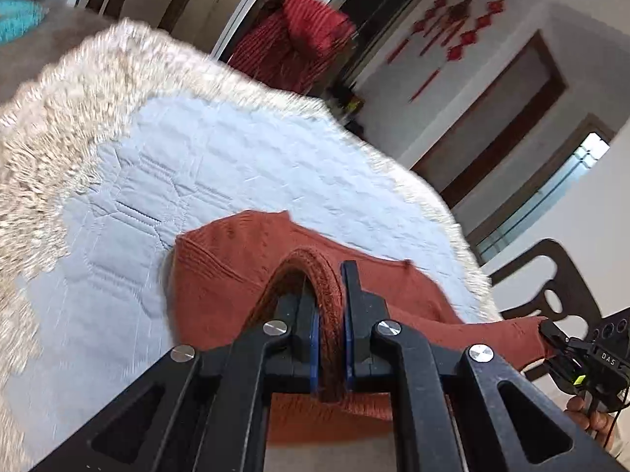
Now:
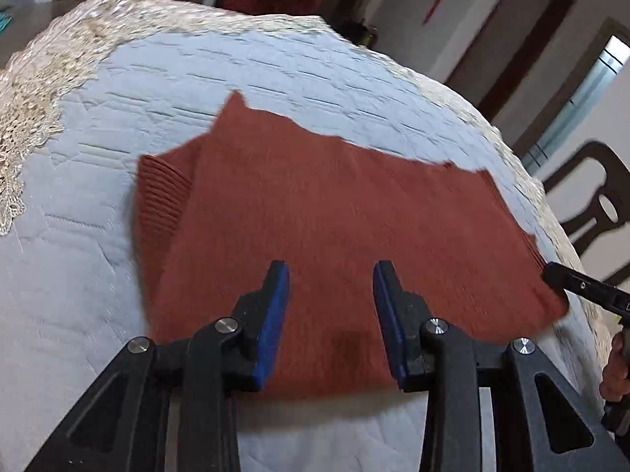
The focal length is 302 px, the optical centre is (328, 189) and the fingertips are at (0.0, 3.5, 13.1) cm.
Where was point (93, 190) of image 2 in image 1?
[131, 249]
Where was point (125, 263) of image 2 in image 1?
[160, 317]
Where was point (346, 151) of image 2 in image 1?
[326, 246]
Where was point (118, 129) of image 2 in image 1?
[150, 195]
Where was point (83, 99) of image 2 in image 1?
[118, 155]
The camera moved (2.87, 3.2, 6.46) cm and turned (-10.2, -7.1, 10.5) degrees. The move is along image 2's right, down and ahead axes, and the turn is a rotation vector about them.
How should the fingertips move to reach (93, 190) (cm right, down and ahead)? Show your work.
Same point in image 1: (131, 249)
Lens distortion: too large to triangulate
Estimated depth ≈ 14.0 cm
Right of the camera ≈ -14.1 cm
Down from the camera ≈ 0.0 cm
Offset = (right, down, depth) − fingertips = (-14.1, 0.0, 14.0) − (0.0, 3.5, 13.1) = (-14.1, -3.5, 0.9) cm
Would the fingertips close on that exact spot? no
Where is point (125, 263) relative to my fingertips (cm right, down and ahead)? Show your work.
Same point in image 1: (160, 317)
Lens distortion: too large to triangulate
Estimated depth ≈ 12.6 cm
Right of the camera ≈ -10.4 cm
Down from the camera ≈ 3.8 cm
Offset = (right, down, depth) − fingertips = (-10.4, 3.8, 12.6) − (0.0, 3.5, 13.1) = (-10.4, 0.3, -0.5) cm
Would the fingertips close on that exact spot? no
